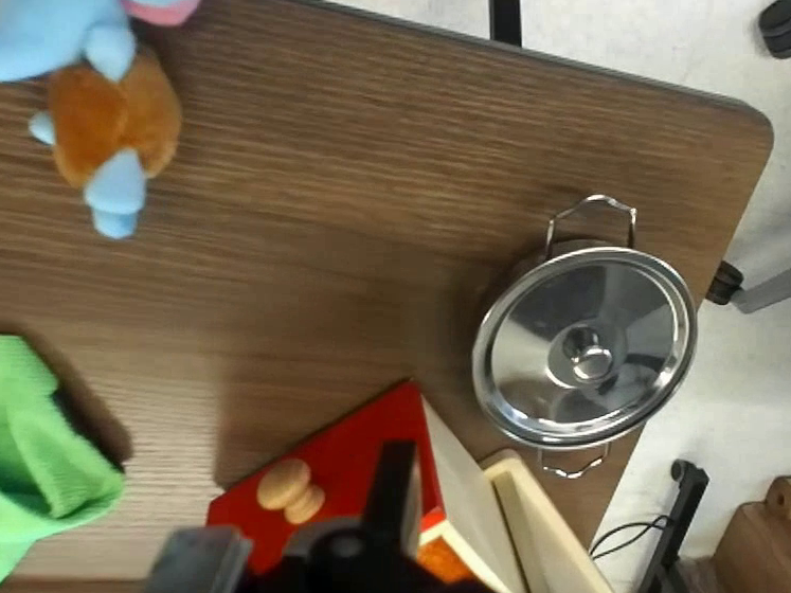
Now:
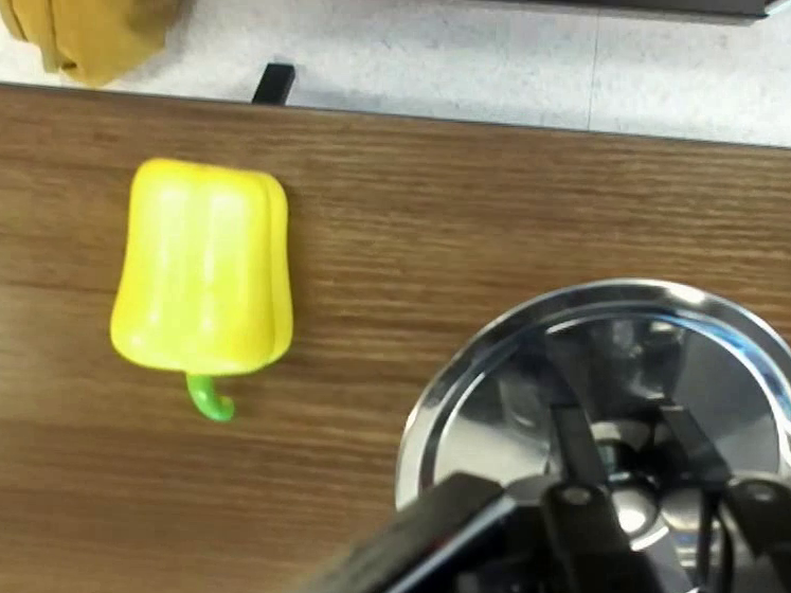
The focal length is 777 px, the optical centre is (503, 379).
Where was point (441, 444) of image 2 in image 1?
out of view
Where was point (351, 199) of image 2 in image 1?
out of view
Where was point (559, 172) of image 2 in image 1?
out of view
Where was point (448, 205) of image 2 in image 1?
out of view
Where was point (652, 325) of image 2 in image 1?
out of view
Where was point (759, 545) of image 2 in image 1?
on the gripper
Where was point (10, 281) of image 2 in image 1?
out of view
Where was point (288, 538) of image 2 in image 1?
out of view
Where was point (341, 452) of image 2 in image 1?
out of view
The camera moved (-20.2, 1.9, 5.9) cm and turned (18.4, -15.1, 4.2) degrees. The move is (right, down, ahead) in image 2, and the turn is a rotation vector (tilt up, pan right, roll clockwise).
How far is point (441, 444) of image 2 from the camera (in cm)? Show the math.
Same point in image 1: out of view, so can't triangulate
Depth by eye ≈ 19.8 cm
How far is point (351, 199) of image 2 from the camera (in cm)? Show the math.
Same point in image 1: out of view, so can't triangulate
Depth by eye ≈ 25.2 cm
